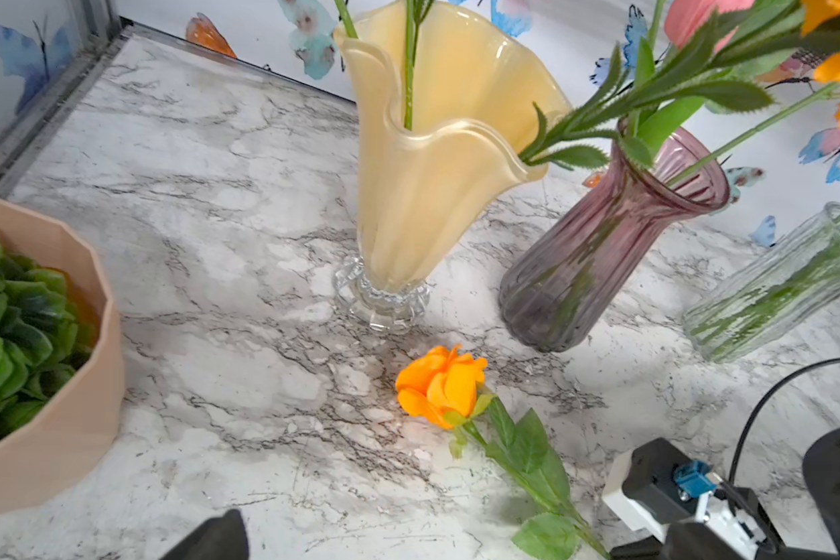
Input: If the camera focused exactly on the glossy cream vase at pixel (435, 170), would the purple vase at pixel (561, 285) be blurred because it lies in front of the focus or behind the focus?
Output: behind the focus
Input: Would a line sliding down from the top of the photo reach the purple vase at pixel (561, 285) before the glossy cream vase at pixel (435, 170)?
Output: no
